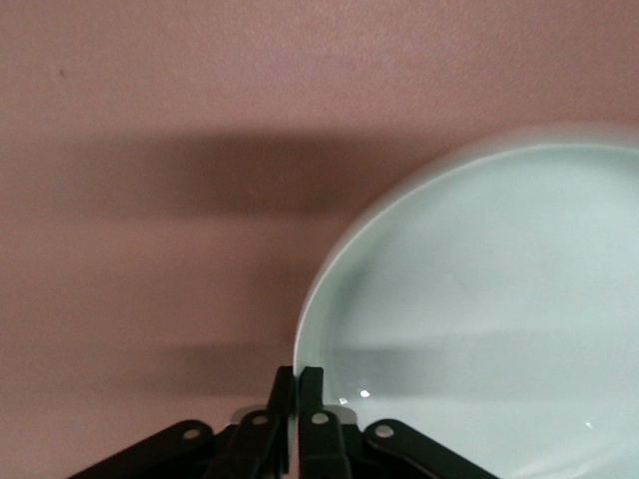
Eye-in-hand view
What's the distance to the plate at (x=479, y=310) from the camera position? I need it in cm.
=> 15.4cm
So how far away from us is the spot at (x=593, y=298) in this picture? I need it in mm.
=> 152mm
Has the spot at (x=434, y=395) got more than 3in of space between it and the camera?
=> Yep
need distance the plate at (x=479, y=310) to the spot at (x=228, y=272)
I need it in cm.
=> 10.1cm
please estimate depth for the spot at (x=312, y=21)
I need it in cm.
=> 12.1cm
